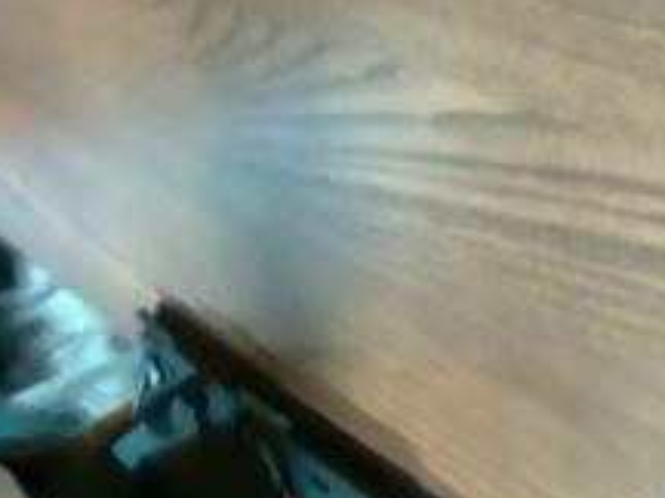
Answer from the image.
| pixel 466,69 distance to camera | 37.1 cm |
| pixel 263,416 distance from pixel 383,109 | 19.8 cm |
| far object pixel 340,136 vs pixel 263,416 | pixel 263,416 |
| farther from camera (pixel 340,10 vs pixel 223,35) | pixel 223,35 |
